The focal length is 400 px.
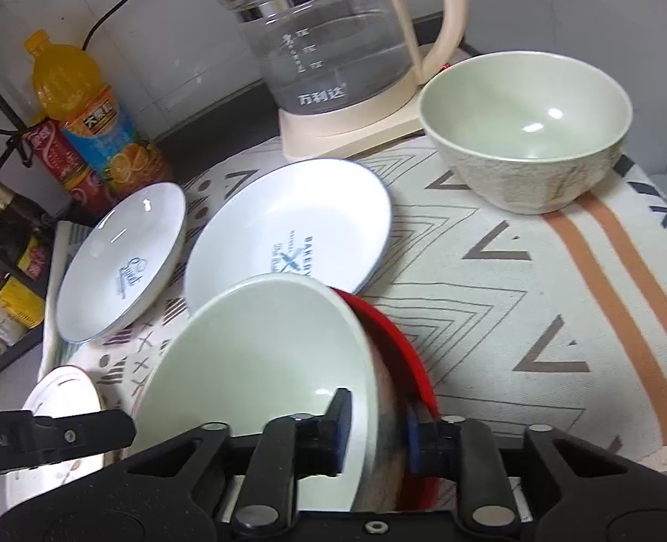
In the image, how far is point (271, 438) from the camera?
0.272 feet

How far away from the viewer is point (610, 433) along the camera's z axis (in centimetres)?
16.4

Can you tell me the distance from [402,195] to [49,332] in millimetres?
404

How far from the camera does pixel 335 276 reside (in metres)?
0.289

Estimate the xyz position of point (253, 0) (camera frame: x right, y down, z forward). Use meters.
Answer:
(-0.070, -0.217, 0.266)

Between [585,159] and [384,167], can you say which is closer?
[585,159]

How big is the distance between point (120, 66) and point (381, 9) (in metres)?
0.340

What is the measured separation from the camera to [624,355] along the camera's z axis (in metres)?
0.182

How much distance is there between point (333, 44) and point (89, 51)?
338 millimetres

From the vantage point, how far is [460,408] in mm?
205

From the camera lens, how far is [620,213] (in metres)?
0.226

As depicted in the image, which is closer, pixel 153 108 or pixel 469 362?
pixel 469 362

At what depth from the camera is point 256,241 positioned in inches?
13.32

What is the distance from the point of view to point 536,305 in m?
0.222

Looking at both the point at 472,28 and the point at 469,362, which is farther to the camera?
the point at 472,28

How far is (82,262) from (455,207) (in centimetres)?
41.7

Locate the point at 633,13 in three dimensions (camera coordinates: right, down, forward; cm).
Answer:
(48.7, -46.2, 43.4)

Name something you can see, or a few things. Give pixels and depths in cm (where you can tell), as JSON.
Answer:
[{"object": "glass kettle", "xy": [332, 44]}, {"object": "large pale green bowl", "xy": [262, 363], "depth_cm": 19.0}, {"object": "flower plate", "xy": [62, 395], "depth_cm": 31.9}, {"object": "red bowl", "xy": [397, 347], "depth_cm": 14.2}, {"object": "small green bowl", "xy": [527, 131], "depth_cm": 29.2}]
